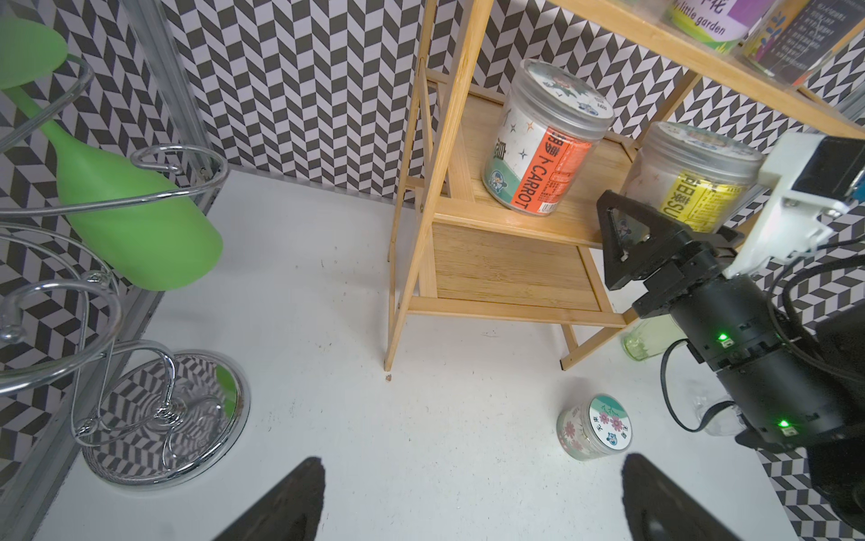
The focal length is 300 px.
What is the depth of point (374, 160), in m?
0.602
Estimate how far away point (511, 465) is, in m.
0.460
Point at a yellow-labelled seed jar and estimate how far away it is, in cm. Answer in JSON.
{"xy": [688, 187], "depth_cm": 24.0}
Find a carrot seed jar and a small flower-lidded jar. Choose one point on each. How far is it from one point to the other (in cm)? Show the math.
Carrot seed jar: pixel (539, 139), depth ≈ 22.7 cm
Small flower-lidded jar: pixel (594, 426), depth ≈ 44.5 cm
Gap across the image ≈ 32.2 cm
Depth gap = 44.5 - 22.7 = 21.8 cm
Straight-line distance = √(gap across the image² + depth gap²) = √(32.2² + 21.8²) = 38.9 cm
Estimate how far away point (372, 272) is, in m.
0.555
